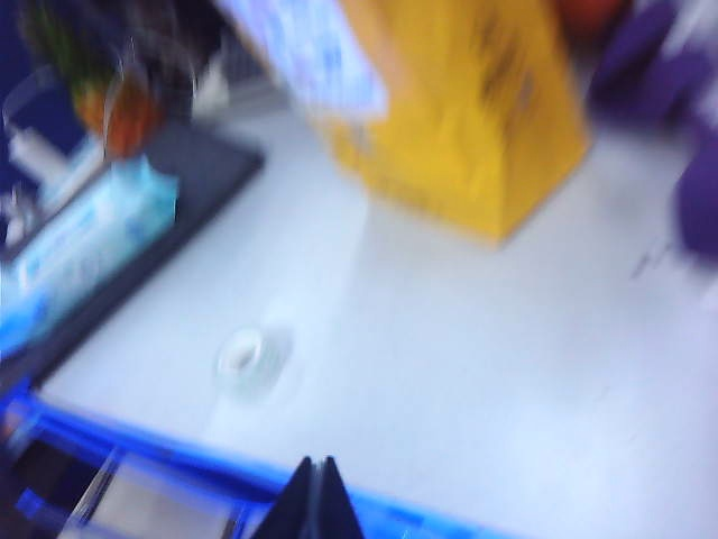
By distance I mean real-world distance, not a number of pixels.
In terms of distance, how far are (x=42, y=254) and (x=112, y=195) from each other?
0.088 m

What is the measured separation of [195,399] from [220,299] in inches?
3.70

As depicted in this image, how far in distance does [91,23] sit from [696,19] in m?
0.725

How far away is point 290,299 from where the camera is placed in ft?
1.291

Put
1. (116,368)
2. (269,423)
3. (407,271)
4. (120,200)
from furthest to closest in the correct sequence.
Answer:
1. (120,200)
2. (116,368)
3. (407,271)
4. (269,423)

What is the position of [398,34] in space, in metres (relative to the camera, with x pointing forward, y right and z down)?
(0.233, 0.015, -0.106)

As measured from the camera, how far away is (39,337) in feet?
1.604

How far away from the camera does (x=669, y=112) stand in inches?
10.77

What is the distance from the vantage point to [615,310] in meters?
0.263

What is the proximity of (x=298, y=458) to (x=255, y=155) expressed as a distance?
0.347 metres

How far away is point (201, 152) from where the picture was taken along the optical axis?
598 mm

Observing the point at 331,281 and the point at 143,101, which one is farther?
the point at 143,101

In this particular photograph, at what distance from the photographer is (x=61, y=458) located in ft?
2.991

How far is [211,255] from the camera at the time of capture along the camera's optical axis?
1.611 ft

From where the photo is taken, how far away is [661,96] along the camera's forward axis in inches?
10.67

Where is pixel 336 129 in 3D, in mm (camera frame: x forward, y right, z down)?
(316, -18, -85)

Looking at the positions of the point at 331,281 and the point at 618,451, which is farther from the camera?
the point at 331,281

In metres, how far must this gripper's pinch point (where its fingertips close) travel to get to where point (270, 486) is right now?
0.230

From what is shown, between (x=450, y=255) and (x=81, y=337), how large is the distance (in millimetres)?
375

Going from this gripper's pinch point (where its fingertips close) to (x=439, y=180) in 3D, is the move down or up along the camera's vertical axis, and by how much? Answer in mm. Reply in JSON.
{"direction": "up", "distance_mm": 88}

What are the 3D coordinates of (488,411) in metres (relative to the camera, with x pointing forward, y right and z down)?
(0.261, 0.063, 0.073)

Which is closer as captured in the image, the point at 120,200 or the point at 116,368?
the point at 116,368

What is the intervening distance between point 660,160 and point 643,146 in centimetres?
1.7

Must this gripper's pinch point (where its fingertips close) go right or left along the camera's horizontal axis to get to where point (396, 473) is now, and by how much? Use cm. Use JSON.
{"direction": "right", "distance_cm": 2.5}

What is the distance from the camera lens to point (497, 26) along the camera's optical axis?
25.8cm

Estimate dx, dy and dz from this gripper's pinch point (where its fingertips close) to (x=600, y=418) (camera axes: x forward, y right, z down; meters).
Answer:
(0.138, 0.116, 0.031)

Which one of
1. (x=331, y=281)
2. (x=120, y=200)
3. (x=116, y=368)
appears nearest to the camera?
(x=331, y=281)
